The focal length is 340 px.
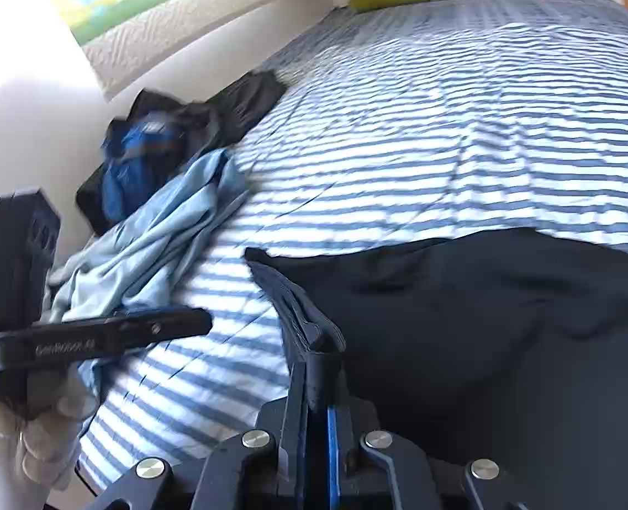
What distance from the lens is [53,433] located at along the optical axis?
133mm

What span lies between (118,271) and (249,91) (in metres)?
0.456

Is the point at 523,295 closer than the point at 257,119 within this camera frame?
Yes

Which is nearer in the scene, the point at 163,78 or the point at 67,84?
the point at 67,84

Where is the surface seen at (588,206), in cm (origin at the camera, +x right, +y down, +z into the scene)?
(21.9, -4.5, 20.6)

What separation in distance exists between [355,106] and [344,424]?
473 millimetres

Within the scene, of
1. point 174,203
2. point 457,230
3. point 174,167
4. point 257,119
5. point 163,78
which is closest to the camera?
point 457,230

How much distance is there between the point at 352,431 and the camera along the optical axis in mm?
80

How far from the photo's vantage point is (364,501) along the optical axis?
0.196 ft

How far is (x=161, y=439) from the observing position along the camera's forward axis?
0.230 m

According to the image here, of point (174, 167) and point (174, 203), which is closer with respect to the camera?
point (174, 203)

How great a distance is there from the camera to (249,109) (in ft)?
1.968

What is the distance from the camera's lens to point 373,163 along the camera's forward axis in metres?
0.352

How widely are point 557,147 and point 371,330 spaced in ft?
0.849

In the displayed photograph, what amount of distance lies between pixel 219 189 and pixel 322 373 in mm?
351

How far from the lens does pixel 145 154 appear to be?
1.630 ft

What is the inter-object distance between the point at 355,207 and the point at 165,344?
0.225m

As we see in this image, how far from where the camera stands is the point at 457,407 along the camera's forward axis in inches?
6.34

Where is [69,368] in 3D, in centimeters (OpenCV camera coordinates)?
(-13.5, 5.9, 14.4)

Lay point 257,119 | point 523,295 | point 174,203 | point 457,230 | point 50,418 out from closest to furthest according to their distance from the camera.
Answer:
point 50,418 → point 523,295 → point 457,230 → point 174,203 → point 257,119

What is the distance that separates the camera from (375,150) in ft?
1.200

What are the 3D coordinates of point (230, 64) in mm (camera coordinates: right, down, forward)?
(-264, -613, 947)

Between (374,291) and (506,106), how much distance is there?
0.293m
